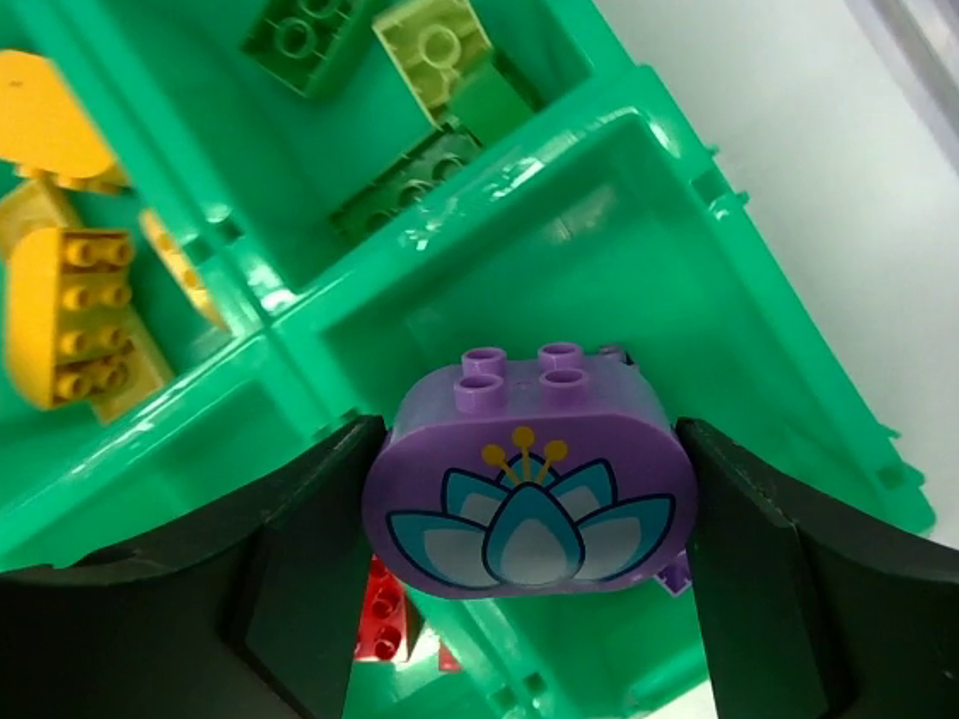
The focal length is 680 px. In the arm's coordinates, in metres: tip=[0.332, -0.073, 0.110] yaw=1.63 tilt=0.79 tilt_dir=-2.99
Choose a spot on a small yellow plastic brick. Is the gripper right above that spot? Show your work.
Small yellow plastic brick: at (434, 35)
Spot straight below the gripper: (528, 433)
Gap right in the picture ≈ -0.039 m
Gap up in the picture ≈ 0.117 m
Picture right, in the arm's axes = (cos(yaw), sin(yaw)) = (cos(1.63), sin(1.63)) = (-0.059, 0.998)
Picture up, in the arm's axes = (-sin(yaw), cos(yaw)) = (-0.998, -0.059)
Move = gap right * picture right + gap up * picture up = -0.039 * (-0.059, 0.998) + 0.117 * (-0.998, -0.059) = (-0.114, -0.046) m
Goal = tip + move = (0.332, -0.073) + (-0.114, -0.046) = (0.218, -0.119) m
Distance to move = sqrt((-0.114)^2 + (-0.046)^2) = 0.123 m
Lined up (within 0.02 m)? 0.123 >= 0.02, so no
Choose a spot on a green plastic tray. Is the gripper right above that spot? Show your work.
Green plastic tray: at (596, 229)
Spot straight below the gripper: (528, 433)
Gap right in the picture ≈ 0.014 m
Gap up in the picture ≈ 0.053 m
Picture right, in the arm's axes = (cos(yaw), sin(yaw)) = (cos(1.63), sin(1.63)) = (-0.059, 0.998)
Picture up, in the arm's axes = (-sin(yaw), cos(yaw)) = (-0.998, -0.059)
Move = gap right * picture right + gap up * picture up = 0.014 * (-0.059, 0.998) + 0.053 * (-0.998, -0.059) = (-0.054, 0.011) m
Goal = tip + move = (0.332, -0.073) + (-0.054, 0.011) = (0.278, -0.062) m
Distance to move = sqrt((-0.054)^2 + 0.011^2) = 0.055 m
Lined up (within 0.02 m)? 0.055 >= 0.02, so no
